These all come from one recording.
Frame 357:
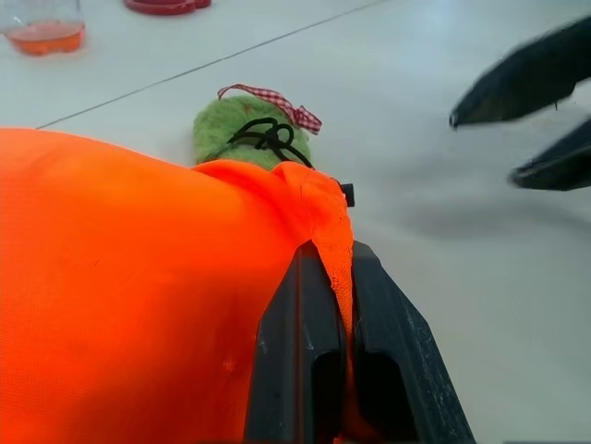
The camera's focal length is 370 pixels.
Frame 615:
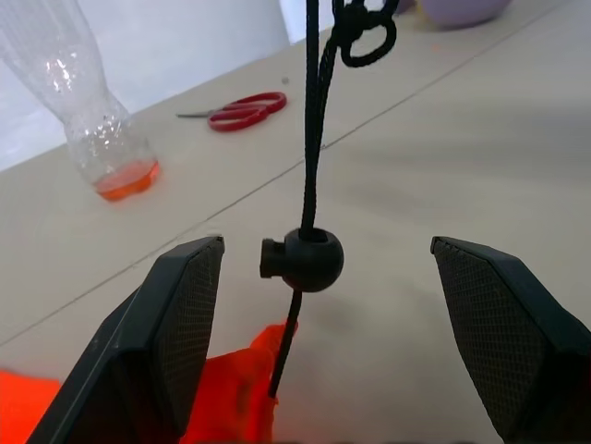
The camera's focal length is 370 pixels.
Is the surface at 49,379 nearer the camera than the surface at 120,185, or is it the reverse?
the surface at 49,379

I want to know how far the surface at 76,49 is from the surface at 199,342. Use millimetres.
271 mm

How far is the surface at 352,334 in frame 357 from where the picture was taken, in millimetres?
66 mm

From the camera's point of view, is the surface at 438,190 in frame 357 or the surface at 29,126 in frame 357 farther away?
the surface at 29,126 in frame 357

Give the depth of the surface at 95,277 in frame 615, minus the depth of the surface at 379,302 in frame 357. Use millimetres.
162 mm

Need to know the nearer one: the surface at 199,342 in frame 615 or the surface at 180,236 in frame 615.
the surface at 199,342 in frame 615

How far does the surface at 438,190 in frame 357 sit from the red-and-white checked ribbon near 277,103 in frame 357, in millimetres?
97 mm

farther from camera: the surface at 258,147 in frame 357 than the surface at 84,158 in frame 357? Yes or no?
yes

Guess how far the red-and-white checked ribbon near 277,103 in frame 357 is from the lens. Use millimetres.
201 mm

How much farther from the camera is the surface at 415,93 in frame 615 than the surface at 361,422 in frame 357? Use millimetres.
274 mm

